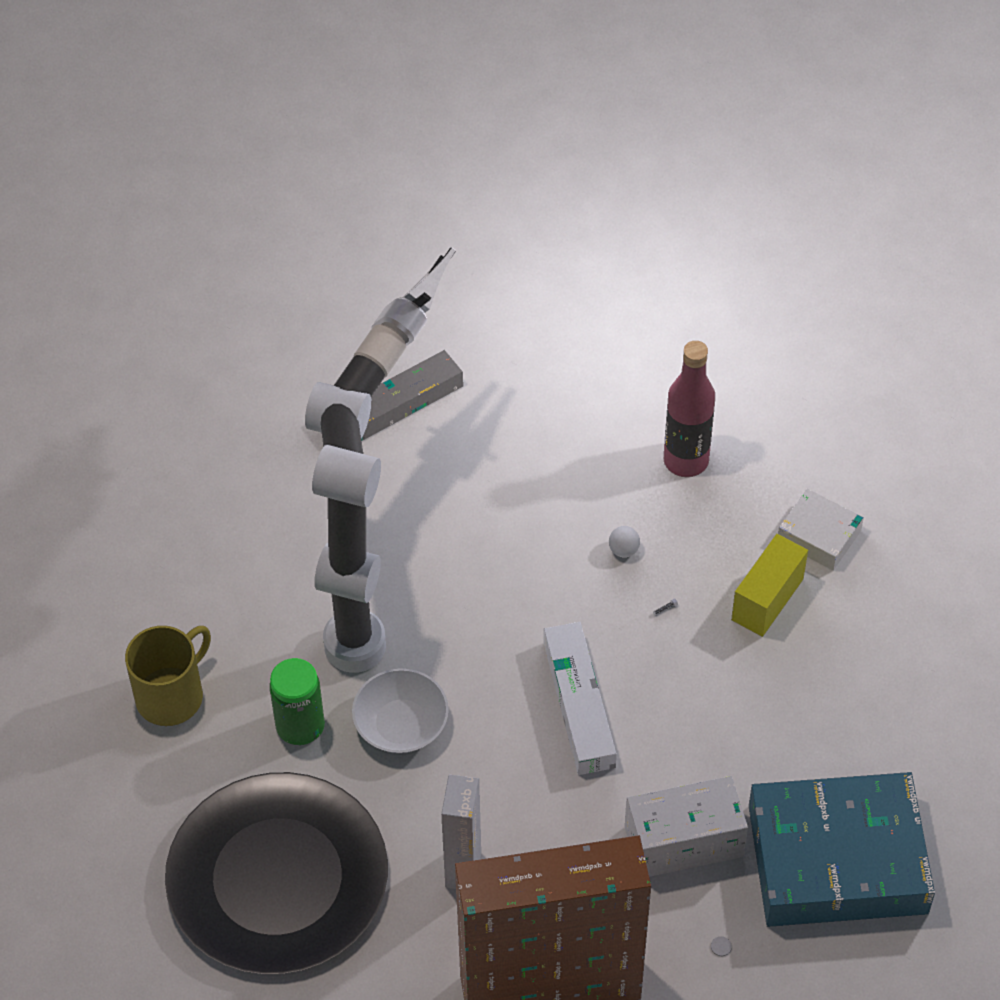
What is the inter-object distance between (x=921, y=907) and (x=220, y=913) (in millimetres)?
811

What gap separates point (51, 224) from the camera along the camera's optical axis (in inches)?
144.13

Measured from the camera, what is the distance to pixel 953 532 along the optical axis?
3.361m

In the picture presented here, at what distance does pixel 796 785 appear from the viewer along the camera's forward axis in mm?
3094

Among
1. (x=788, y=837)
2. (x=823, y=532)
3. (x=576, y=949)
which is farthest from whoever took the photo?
(x=823, y=532)

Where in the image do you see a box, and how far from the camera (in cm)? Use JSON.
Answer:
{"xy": [821, 528], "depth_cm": 332.7}

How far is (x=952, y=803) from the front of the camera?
10.310ft

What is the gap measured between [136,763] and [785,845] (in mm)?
784

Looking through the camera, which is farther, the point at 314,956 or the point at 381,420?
the point at 381,420

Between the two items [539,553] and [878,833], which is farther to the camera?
[539,553]

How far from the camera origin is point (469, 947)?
2.813m

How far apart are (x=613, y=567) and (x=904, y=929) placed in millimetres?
596

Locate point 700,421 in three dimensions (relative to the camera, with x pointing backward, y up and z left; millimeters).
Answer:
(-3314, 99, -252)

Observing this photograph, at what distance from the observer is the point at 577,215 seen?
144.21 inches

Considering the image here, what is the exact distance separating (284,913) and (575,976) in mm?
366

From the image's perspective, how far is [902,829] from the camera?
3.060 meters

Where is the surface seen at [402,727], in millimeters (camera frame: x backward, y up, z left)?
(-3202, -276, 118)

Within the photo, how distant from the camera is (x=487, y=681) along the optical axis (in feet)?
10.637
